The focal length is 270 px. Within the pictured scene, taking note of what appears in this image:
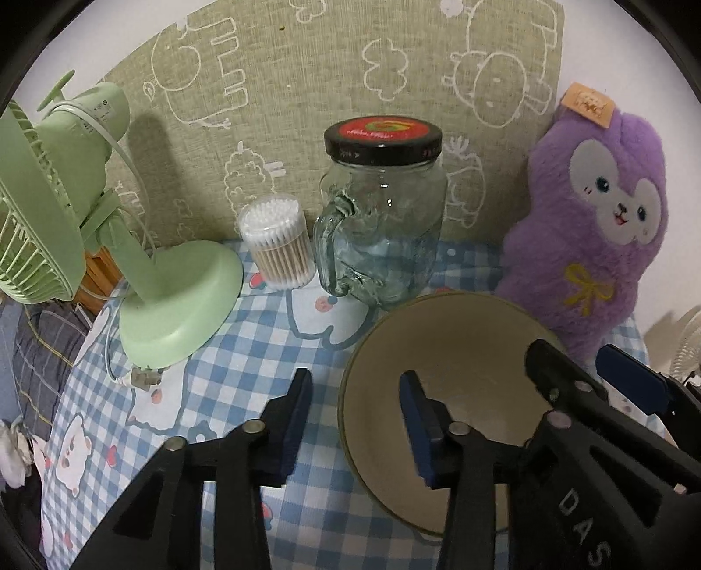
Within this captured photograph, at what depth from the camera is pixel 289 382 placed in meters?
0.192

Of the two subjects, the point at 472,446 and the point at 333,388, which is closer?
the point at 472,446

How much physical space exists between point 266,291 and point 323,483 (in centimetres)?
17.5

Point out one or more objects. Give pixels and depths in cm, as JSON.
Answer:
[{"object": "black lid", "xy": [383, 152], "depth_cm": 12.0}, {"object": "blue checked tablecloth", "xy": [228, 386], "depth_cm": 19.1}, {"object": "beige bowl", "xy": [460, 342], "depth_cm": 14.4}, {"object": "green fan", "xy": [175, 298], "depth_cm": 22.7}]

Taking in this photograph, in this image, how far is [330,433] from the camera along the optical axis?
0.167 m

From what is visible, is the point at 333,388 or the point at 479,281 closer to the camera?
the point at 333,388

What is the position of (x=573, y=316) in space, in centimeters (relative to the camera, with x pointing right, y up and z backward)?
(16.1, -0.7, -14.9)

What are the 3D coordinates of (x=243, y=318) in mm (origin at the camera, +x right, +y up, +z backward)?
(-100, -12, -231)

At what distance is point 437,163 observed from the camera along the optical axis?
0.459 feet

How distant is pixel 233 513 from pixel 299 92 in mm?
254

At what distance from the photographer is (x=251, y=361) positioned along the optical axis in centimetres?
20.4

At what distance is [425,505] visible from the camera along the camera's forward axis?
0.292 ft

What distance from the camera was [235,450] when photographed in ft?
0.208

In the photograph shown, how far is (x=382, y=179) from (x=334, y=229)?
4.1cm

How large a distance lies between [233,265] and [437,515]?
0.898 ft

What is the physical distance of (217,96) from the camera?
165 mm

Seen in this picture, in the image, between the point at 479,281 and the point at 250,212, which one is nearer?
the point at 250,212

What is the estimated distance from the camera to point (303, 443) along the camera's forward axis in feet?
0.537
